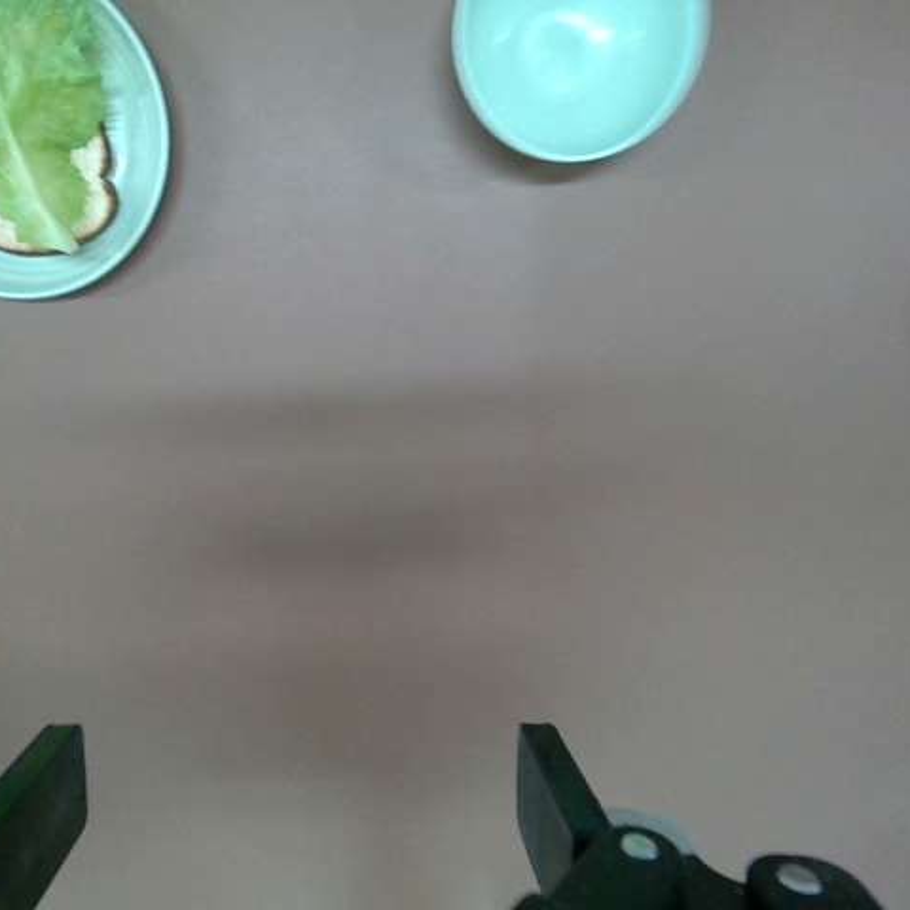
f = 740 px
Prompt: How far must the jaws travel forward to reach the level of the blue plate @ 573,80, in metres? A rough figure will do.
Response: 0.31 m more.

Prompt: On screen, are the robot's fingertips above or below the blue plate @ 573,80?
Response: In the picture, the robot's fingertips are below the blue plate @ 573,80.

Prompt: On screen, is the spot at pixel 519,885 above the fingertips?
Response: No.

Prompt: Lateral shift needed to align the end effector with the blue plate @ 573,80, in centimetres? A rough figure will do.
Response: About 15 cm to the right.

